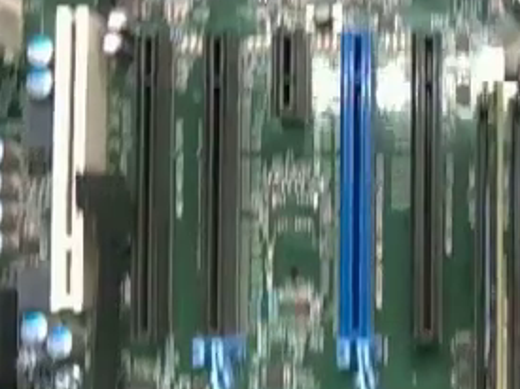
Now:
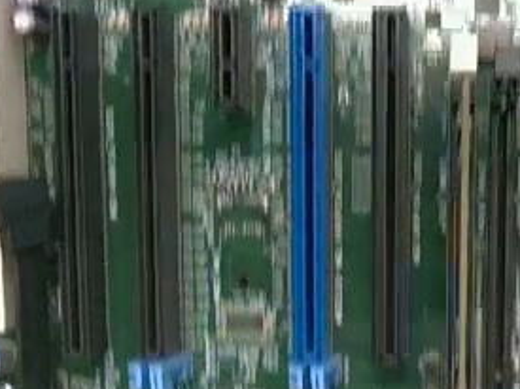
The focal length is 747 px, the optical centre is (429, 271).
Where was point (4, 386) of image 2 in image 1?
[73, 367]
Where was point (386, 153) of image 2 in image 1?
[424, 155]
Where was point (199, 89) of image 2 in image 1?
[259, 103]
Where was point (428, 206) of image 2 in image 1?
[459, 203]
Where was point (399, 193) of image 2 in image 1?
[435, 189]
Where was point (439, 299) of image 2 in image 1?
[469, 285]
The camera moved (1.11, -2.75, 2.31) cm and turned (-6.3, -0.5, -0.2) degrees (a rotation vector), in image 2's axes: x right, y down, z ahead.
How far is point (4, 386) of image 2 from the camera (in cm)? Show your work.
Match in image 1: (73, 367)
Lens distortion: small
With the camera's turn undone = (73, 367) rotated by (6.3, 0.5, 0.2) degrees = (84, 283)
Shift in y = 283 − 386 = -103 px
Pixels from centre = 283 − 271 = 12 px
Depth = (focal length × move down − pixels from centre × move ahead) ÷ shift = (747 × (-2.75) − 12 × 2.31) ÷ (-103) = (-2054.25 − 27.72) ÷ (-103) = -2081.97 ÷ (-103) = 20.2 cm
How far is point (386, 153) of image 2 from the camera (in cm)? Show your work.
Match in image 1: (424, 155)
Lens distortion: small
With the camera's turn undone = (424, 155) rotated by (6.3, 0.5, 0.2) degrees = (431, 69)
Shift in y = 69 − 153 = -84 px
Pixels from centre = 69 − 271 = -202 px
Depth = (focal length × move down − pixels from centre × move ahead) ÷ shift = (747 × (-2.75) − (-202) × 2.31) ÷ (-84) = (-2054.25 − (-466.62)) ÷ (-84) = -1587.63 ÷ (-84) = 18.9 cm
